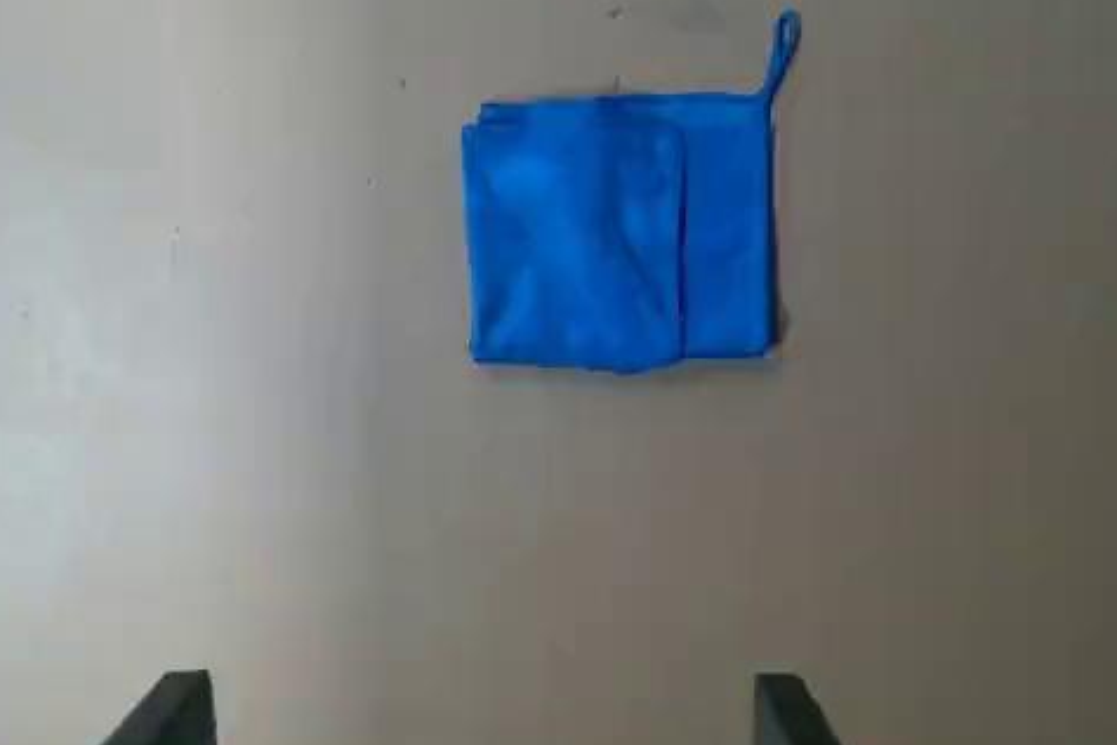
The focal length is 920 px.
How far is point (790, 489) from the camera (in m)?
0.54
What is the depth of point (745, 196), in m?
0.50
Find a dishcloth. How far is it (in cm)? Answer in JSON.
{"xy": [625, 232], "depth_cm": 50.5}
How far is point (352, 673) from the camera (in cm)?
57.6
